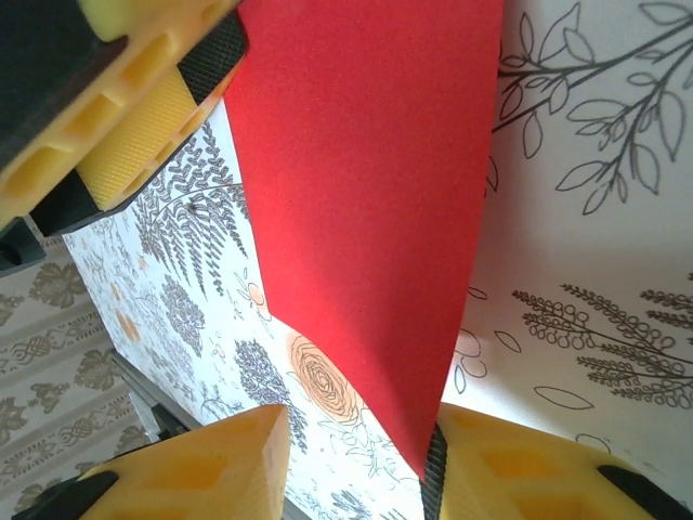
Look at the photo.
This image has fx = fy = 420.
- Could you estimate how far the paper at <368, 206> is from the camera in centimeters? Number only.
= 9.9
- Along the viewing direction, how far away is the spot at pixel <577, 436> in centimeters? Number only.
= 8.6
- which of the spot at pixel <328, 338> and the spot at pixel <48, 325> does the camera see from farther away
= spot at pixel <48, 325>
- Estimate the distance that separates the spot at pixel <156, 363> and the paper at <368, 206>. Measure in centimeters. Number only.
= 36.2
